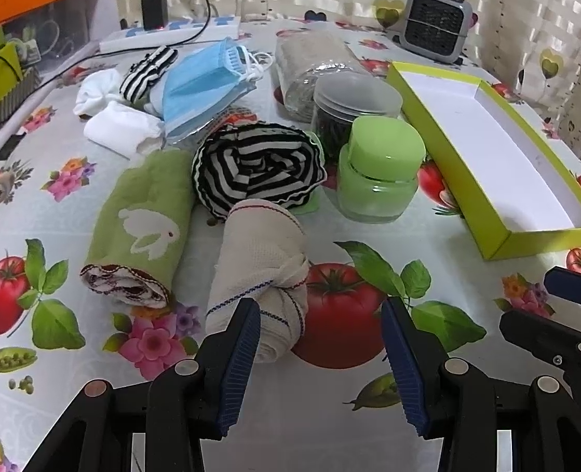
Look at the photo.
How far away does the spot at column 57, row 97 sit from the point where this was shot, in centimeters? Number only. 33
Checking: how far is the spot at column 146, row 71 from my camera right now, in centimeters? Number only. 25
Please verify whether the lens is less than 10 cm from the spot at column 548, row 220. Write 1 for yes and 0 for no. 0
